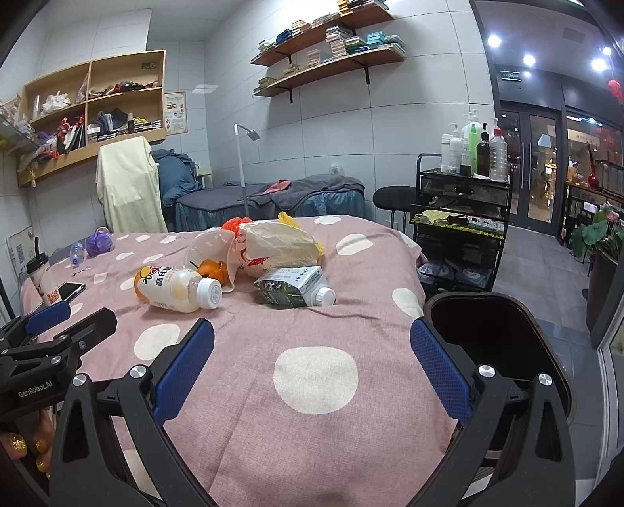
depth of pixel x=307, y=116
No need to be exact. 159 cm
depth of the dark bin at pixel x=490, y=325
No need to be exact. 35 cm
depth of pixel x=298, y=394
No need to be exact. 16 cm
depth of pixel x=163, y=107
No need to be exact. 150 cm
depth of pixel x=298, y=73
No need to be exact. 127 cm
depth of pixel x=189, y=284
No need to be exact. 28 cm
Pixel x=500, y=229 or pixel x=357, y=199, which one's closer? Pixel x=500, y=229
